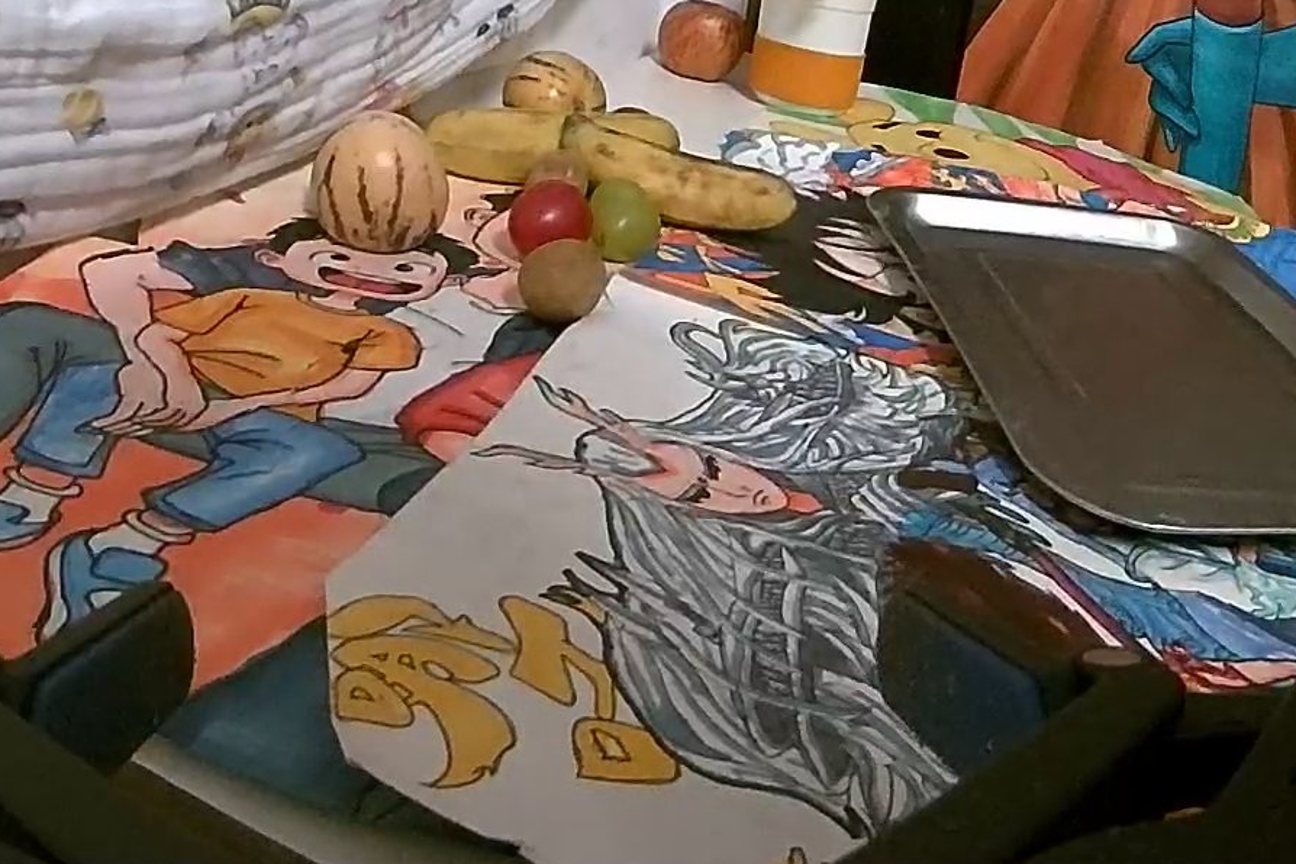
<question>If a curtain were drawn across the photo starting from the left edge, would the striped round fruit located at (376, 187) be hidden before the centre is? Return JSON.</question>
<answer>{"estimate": "yes"}</answer>
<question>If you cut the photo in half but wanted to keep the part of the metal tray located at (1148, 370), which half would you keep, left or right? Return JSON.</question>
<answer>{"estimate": "right"}</answer>
